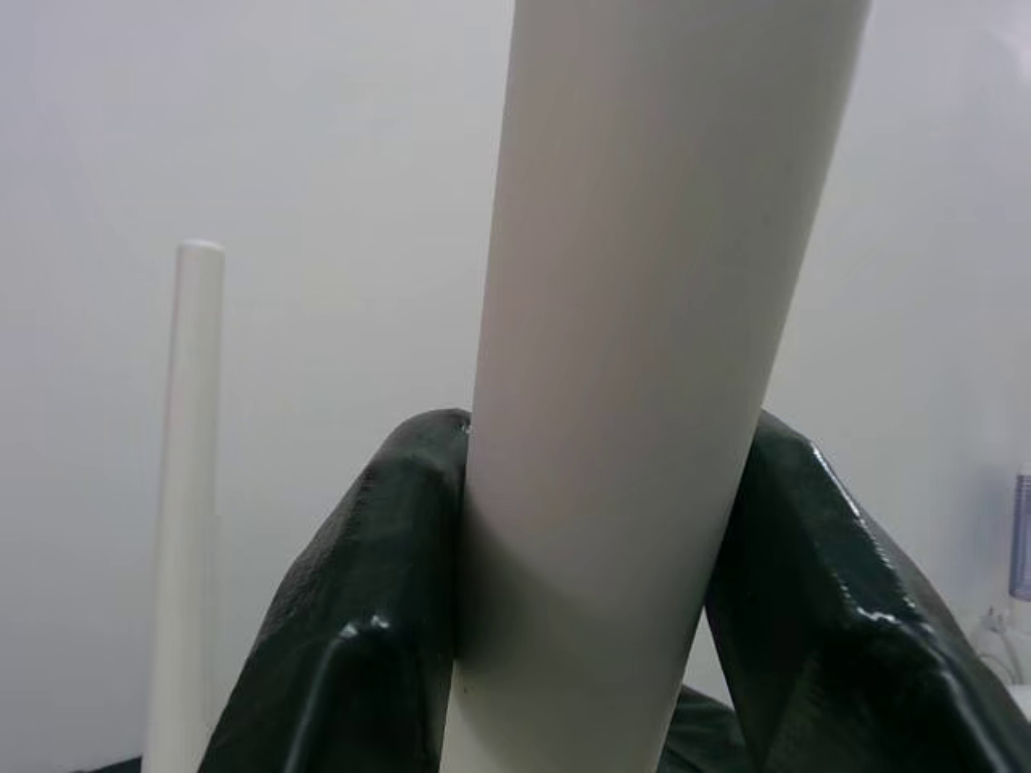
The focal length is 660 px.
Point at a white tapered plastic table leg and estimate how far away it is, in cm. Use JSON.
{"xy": [670, 129], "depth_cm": 5.7}
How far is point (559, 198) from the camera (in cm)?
6.0
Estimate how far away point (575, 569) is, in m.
0.07
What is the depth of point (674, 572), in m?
0.07
